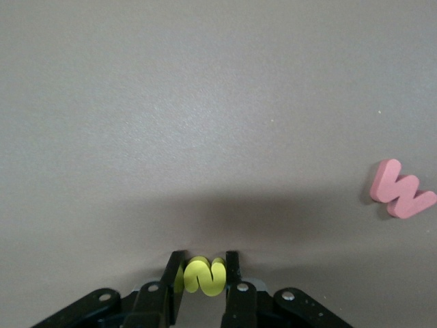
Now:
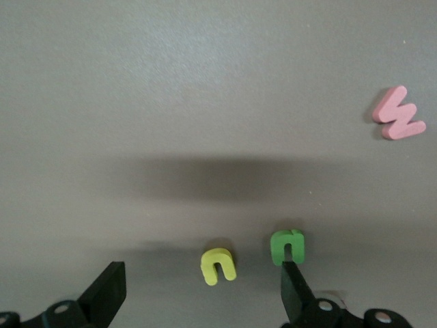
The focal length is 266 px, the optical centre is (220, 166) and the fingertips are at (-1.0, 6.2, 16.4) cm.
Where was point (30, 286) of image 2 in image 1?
out of view
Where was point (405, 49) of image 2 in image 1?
[384, 118]
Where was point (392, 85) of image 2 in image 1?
[381, 160]
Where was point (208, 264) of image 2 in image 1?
out of view
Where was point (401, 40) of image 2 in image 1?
[376, 111]
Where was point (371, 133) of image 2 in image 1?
[376, 214]
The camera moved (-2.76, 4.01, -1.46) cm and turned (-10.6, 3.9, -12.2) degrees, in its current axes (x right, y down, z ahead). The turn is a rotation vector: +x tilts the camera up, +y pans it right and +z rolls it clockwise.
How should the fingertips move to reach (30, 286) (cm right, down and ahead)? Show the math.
Same point in image 1: out of view, so can't triangulate
Depth ≈ 19.6 cm
Right of the camera ≈ -14.2 cm
Down from the camera ≈ 8.9 cm
Offset = (right, down, depth) − fingertips = (-14.2, 8.9, 19.6) − (-1.0, 6.2, 16.4) = (-13.2, 2.7, 3.2) cm
Between the fingers? no
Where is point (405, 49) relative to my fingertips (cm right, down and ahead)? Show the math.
Same point in image 1: (384, 118)
Lens distortion: small
With the camera's turn undone = (384, 118) rotated by (10.6, -3.9, 12.2) degrees = (377, 103)
Disparity in y = 103 − 49 = 54 px
Pixels from centre = 103 − 166 = -63 px
Depth = (focal length × move down − pixels from centre × move ahead) / disparity = (266 × 4.01 − (-63) × (-1.46)) / 54 = (1066.66 − 91.98) / 54 = 974.68 / 54 = 18.0 cm
Right of the camera ≈ 12.7 cm
Down from the camera ≈ -8.1 cm
Offset = (right, down, depth) − fingertips = (12.7, -8.1, 18.0) − (-1.0, 6.2, 16.4) = (13.7, -14.3, 1.6) cm
Between the fingers? no
